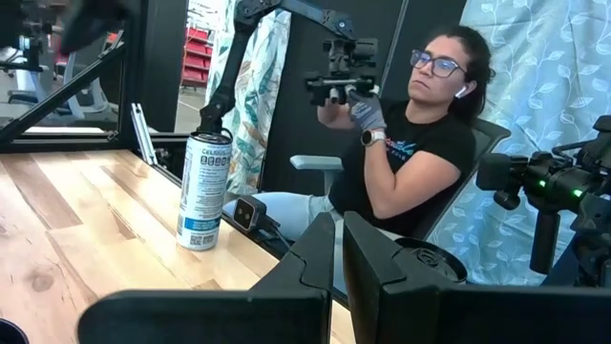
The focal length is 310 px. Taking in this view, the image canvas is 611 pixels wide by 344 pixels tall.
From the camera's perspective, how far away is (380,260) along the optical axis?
0.070 metres

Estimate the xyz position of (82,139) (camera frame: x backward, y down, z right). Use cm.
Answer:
(-66.5, -7.8, -49.0)

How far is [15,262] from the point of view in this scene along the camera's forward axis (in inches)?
13.19

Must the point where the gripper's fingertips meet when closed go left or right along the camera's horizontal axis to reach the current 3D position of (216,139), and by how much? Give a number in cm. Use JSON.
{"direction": "left", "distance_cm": 13.1}

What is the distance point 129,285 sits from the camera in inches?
13.51

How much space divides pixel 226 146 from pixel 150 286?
18.8 cm

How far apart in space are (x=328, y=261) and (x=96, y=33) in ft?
1.351

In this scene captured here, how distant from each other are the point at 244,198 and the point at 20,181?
0.361 meters

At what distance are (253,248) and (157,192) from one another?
0.232 metres

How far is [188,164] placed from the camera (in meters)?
0.402

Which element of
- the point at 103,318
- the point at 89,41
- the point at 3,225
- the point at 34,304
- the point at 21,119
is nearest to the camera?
the point at 103,318

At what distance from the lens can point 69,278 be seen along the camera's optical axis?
0.331 metres

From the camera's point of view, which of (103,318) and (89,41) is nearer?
(103,318)

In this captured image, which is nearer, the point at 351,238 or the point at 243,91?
the point at 351,238

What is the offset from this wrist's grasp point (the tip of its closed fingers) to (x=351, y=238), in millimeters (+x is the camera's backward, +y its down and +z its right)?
(26, -2, 2)

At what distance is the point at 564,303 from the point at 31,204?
588mm

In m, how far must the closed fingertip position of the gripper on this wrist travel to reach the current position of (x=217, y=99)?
0.360

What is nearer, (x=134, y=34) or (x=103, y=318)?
(x=103, y=318)

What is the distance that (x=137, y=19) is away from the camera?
0.628 meters

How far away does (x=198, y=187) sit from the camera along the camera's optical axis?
403 millimetres

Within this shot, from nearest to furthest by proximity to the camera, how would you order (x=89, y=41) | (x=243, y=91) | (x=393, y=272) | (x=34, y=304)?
(x=393, y=272), (x=34, y=304), (x=89, y=41), (x=243, y=91)

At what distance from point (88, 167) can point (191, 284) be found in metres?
0.389

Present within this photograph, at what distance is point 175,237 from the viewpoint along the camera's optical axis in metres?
0.449

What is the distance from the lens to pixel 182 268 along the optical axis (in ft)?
1.286

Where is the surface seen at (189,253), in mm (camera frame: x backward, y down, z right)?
(-421, 108, -162)

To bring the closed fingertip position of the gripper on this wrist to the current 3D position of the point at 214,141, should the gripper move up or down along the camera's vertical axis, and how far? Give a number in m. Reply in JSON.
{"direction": "up", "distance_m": 0.061}

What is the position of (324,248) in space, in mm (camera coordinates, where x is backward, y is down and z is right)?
(-76, 18, 4)
